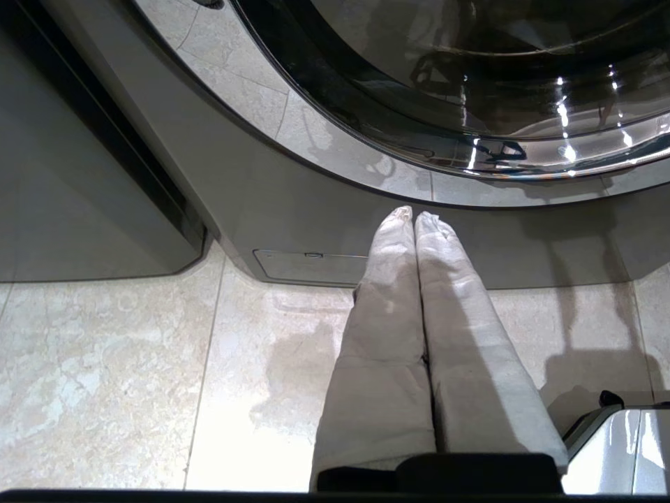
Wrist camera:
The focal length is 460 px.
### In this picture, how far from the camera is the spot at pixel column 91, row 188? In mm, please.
509mm

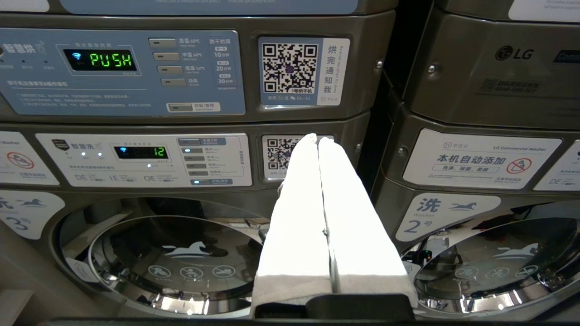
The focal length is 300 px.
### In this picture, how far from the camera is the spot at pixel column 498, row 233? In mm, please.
606mm

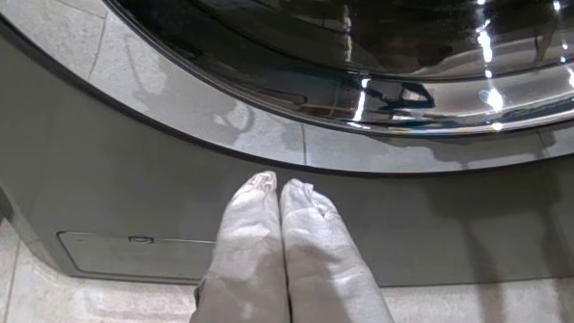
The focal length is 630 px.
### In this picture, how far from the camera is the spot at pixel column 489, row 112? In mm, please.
403mm

